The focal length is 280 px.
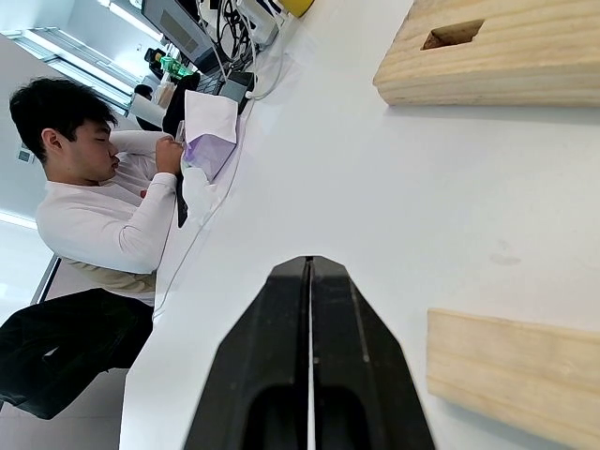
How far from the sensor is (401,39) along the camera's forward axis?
0.640 ft

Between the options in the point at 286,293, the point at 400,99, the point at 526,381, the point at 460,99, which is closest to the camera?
the point at 286,293

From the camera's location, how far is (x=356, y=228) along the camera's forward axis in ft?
0.689

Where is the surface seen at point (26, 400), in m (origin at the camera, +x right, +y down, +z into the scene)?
(-0.843, 0.469, 0.836)

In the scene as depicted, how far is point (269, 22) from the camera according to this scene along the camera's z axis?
50.1 cm

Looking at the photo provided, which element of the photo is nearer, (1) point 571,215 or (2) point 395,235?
(1) point 571,215

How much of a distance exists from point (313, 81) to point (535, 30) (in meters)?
0.260

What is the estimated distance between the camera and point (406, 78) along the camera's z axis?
0.179m

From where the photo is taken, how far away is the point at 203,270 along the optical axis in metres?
0.427

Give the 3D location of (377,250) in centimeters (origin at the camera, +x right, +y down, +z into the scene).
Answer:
(4.7, 0.4, 18.8)

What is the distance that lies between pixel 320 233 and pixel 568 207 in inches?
6.19

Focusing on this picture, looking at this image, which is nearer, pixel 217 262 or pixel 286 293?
pixel 286 293

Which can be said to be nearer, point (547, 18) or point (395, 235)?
point (547, 18)

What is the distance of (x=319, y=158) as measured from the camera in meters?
0.279

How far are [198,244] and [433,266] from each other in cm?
42.1

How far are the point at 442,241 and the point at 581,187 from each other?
0.197ft

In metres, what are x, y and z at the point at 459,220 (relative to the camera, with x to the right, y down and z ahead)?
(0.082, -0.013, 0.152)

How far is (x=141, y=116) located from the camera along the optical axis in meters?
1.217

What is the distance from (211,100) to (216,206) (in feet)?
0.678

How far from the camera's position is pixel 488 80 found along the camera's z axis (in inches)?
5.59

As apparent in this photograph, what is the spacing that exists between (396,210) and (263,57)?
506 millimetres

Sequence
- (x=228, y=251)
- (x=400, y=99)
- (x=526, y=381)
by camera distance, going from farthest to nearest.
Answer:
(x=228, y=251) → (x=400, y=99) → (x=526, y=381)

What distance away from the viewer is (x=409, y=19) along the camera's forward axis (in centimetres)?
19.6
